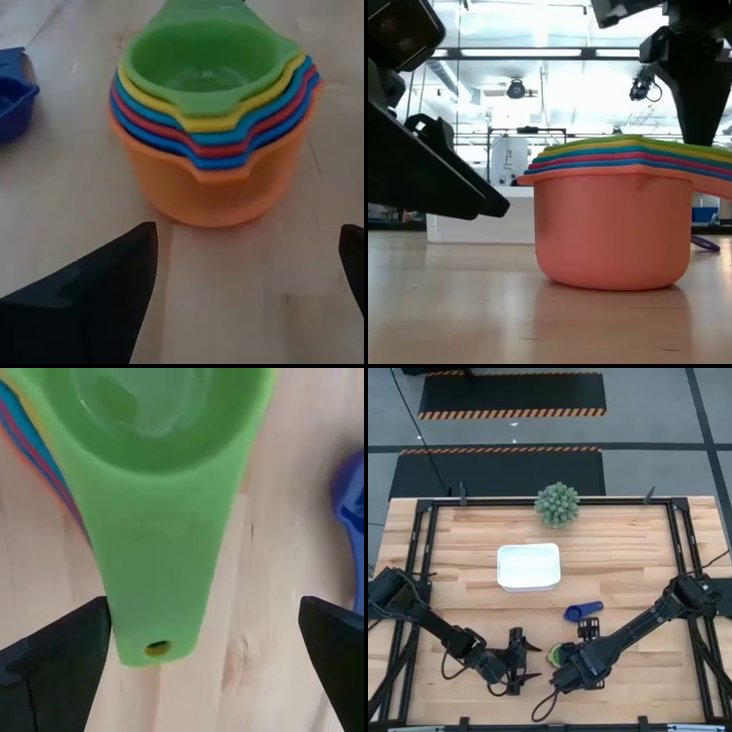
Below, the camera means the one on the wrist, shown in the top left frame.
Q: Is my end effector aligned on the nested measuring cups at 208,120 inside 3 centimeters? True or false?
A: False.
Q: In the direction the gripper is pointing, how far off is the nested measuring cups at 208,120?
A: 0.5 centimeters.
